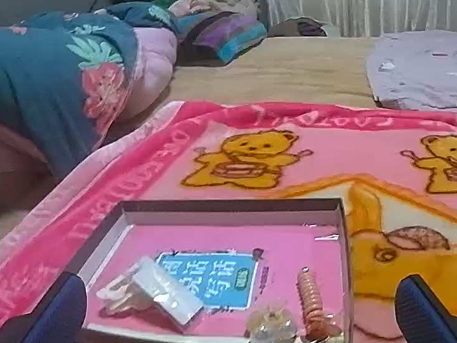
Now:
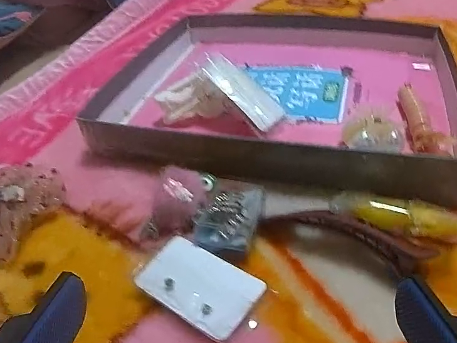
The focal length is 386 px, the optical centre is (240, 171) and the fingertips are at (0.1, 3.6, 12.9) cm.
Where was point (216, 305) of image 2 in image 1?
out of view
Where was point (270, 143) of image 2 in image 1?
out of view
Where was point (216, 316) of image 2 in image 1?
out of view
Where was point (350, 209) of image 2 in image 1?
out of view
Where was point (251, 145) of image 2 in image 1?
out of view
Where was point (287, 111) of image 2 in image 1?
[204, 302]
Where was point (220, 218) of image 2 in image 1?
out of view
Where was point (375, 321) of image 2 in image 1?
out of view
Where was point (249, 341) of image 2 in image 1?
out of view
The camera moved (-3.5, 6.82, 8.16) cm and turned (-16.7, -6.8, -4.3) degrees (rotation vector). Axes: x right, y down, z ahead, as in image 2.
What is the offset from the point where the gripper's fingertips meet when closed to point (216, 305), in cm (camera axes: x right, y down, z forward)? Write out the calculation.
In image 1: out of view, so can't triangulate
Depth: about 18.7 cm
Right of the camera: about -1.2 cm
Down from the camera: about 6.7 cm
From the fingertips = (right, down, depth) - fingertips = (-1.2, 6.7, 18.7) - (0.1, 3.6, 12.9) = (-1.3, 3.1, 5.8) cm
Would closing now pinch that exact spot? no
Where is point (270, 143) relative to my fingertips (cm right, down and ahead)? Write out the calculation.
In image 1: out of view, so can't triangulate
Depth: about 24.2 cm
Right of the camera = (x - centre x) * depth / focal length = (270 - 240) * 24.2 / 386 = 1.9 cm
Down from the camera = (y - centre y) * depth / focal length = (143 - 171) * 24.2 / 386 = -1.8 cm
From the fingertips = (right, down, depth) - fingertips = (1.9, -1.8, 24.2) - (0.1, 3.6, 12.9) = (1.8, -5.4, 11.3) cm
Would closing now pinch that exact spot? no
